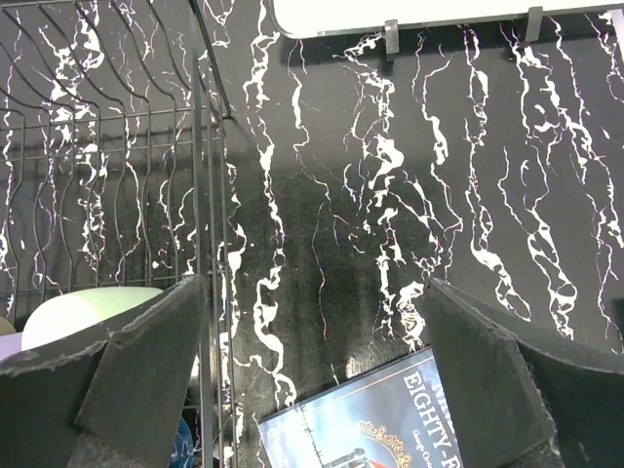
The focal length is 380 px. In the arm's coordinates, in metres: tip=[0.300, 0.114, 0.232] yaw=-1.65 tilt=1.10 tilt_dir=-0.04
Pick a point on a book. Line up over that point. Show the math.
Book: at (386, 418)
Where the gripper would land: (331, 310)
Gap right in the picture: about 0.046 m
Gap up in the picture: about -0.093 m
Picture right, in the arm's axes = (cos(yaw), sin(yaw)) = (cos(-1.65), sin(-1.65)) = (-0.079, -0.997)
Picture up, in the arm's axes = (-sin(yaw), cos(yaw)) = (0.997, -0.079)
Move = gap right * picture right + gap up * picture up = 0.046 * (-0.079, -0.997) + (-0.093) * (0.997, -0.079) = (-0.096, -0.039) m
Goal = tip + move = (0.300, 0.114) + (-0.096, -0.039) = (0.204, 0.075) m
Length of the move = sqrt((-0.096)^2 + (-0.039)^2) = 0.104 m
Already lined up (within 0.02 m)? 0.104 >= 0.02, so no
